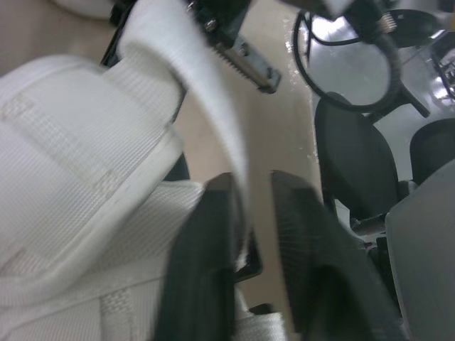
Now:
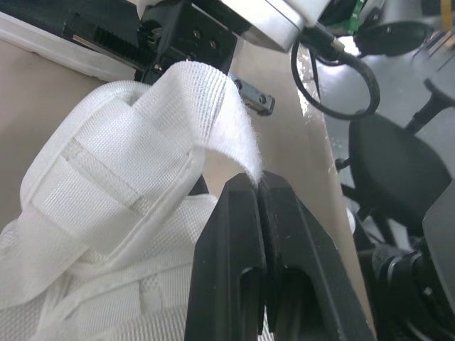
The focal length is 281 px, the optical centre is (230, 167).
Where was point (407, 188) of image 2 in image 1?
[359, 174]
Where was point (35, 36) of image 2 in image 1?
out of view
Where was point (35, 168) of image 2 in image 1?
out of view
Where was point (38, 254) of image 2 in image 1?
out of view
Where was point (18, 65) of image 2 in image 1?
out of view
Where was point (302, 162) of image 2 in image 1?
[286, 143]
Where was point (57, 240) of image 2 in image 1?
out of view
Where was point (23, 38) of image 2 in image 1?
out of view
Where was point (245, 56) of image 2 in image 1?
hidden
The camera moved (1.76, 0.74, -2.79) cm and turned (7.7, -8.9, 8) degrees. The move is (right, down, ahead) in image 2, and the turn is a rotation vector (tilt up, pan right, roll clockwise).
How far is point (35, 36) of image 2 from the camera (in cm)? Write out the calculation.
In image 1: out of view, so can't triangulate
Depth ≈ 19.9 cm
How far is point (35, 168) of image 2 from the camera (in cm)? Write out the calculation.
In image 1: out of view, so can't triangulate
Depth ≈ 10.0 cm
